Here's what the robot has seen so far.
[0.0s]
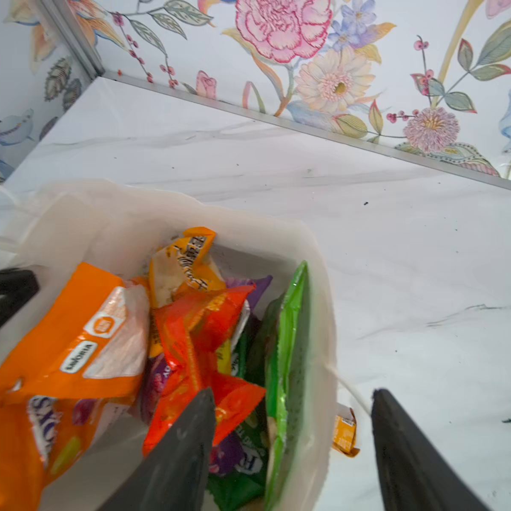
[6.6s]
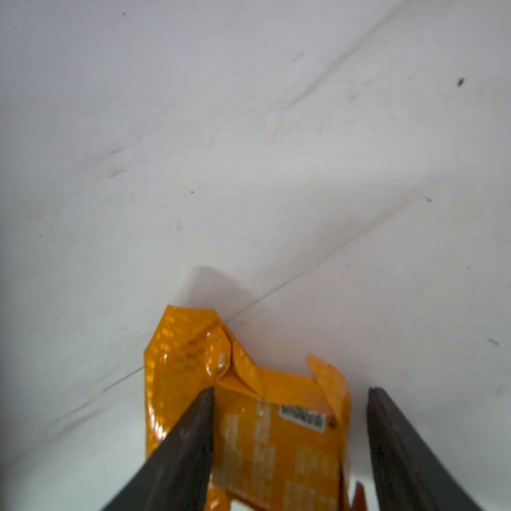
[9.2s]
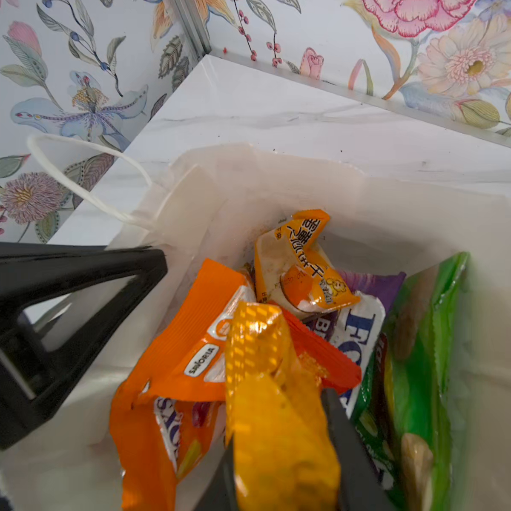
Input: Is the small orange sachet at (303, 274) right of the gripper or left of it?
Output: right
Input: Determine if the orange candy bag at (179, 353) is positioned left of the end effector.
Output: Yes
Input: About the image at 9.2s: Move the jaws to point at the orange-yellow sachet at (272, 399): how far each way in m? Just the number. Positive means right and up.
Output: -0.004, 0.023
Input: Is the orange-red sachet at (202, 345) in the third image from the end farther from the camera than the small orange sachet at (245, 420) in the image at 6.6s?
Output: Yes
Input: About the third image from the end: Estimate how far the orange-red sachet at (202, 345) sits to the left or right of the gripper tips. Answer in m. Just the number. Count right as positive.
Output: -0.050
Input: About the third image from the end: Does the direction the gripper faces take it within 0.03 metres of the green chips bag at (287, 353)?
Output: No
